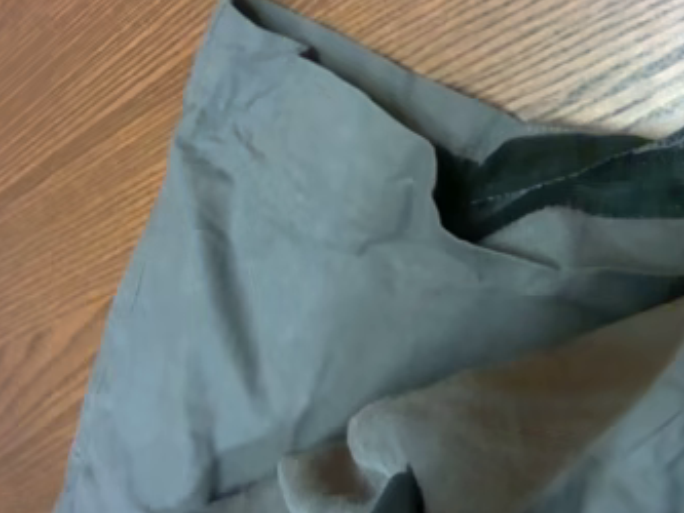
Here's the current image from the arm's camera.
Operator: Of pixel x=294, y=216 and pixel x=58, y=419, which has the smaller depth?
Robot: Pixel x=294, y=216
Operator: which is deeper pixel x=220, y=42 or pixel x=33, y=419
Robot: Pixel x=33, y=419
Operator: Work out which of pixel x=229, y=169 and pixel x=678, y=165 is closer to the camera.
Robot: Pixel x=678, y=165
